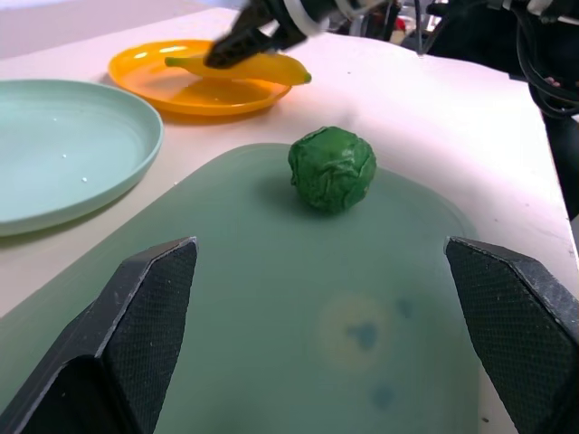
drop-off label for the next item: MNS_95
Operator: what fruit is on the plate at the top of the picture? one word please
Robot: banana
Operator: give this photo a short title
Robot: robot grippers at a table
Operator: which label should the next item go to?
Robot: MNS_95
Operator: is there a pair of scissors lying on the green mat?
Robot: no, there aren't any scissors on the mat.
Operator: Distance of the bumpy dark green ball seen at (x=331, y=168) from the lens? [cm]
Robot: 22.4 centimeters
